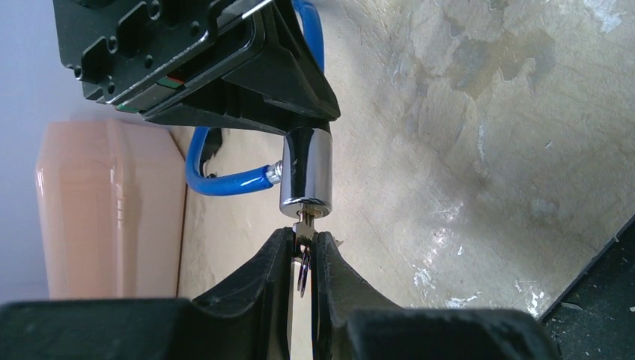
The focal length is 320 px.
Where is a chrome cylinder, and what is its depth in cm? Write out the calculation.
Position in the image: (307, 154)
Edges: (305, 212), (308, 127)
Span in the image = sqrt((308 - 305)^2 + (212 - 127)^2) = 85 px
True span: about 4.0 cm
Distance from the camera = focal length * true span / span in the image = 320 * 4.0 / 85 = 15.1 cm
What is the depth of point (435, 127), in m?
0.174
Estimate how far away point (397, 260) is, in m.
0.199
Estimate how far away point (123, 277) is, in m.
0.593
